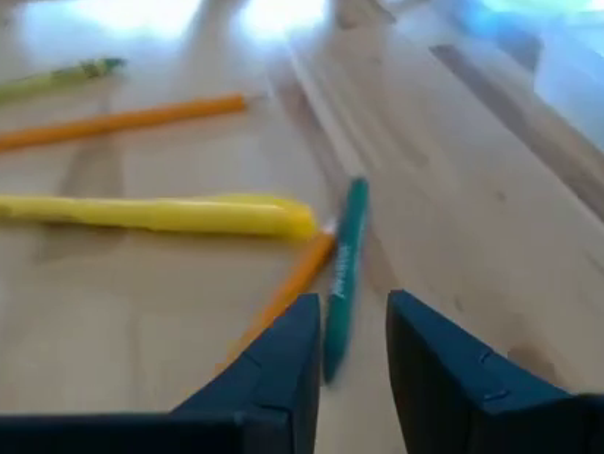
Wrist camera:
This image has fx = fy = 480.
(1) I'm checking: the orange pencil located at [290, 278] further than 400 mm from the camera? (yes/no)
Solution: No
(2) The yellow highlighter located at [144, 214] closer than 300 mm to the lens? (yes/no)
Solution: Yes
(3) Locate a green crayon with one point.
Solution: [35, 85]
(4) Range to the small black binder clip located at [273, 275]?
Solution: I can't see the small black binder clip here.
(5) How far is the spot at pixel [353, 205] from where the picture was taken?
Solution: Roughly 187 mm
